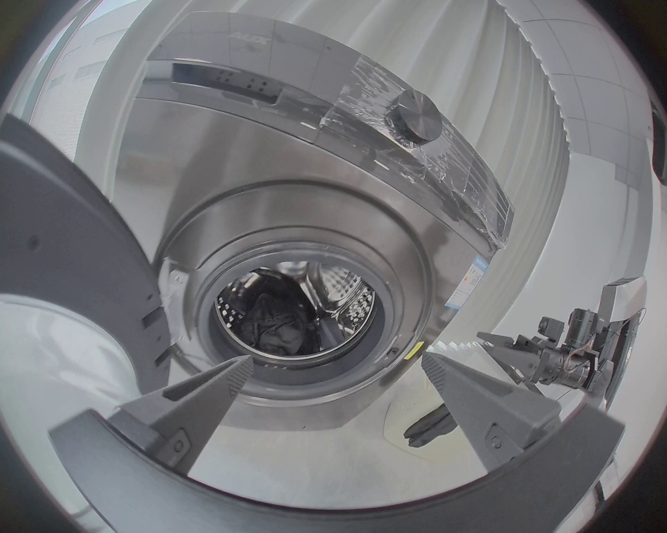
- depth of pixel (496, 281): 45.1 inches
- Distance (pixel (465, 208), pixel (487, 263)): 6.3 inches
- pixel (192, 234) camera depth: 6.4 inches
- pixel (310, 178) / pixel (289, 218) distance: 1.8 inches
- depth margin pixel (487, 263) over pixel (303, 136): 5.6 inches
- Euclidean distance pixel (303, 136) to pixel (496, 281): 66.9 inches
